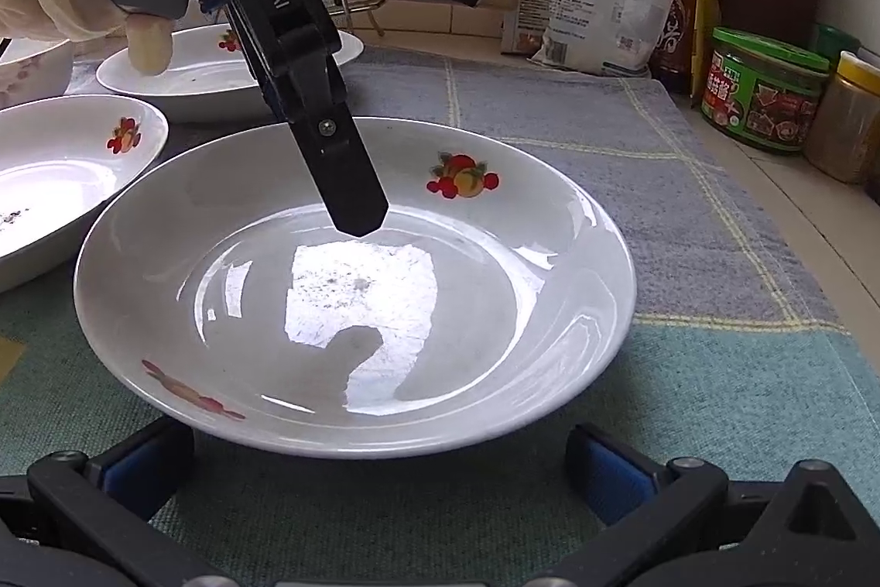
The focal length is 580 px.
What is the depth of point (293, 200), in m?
0.235
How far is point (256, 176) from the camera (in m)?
0.232
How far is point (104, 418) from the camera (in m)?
0.152
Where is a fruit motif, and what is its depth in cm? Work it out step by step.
Pixel: (460, 177)
Opposite edges: (432, 174), (499, 180)
Apparent span = √((499 − 432)² + (180 − 174)²) = 67 px
True span ≈ 2.9 cm
Depth = focal length × true span ÷ apparent span = 580 × 2.9 ÷ 67 = 25.1 cm
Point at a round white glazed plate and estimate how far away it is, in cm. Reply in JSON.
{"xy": [275, 331], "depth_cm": 18.1}
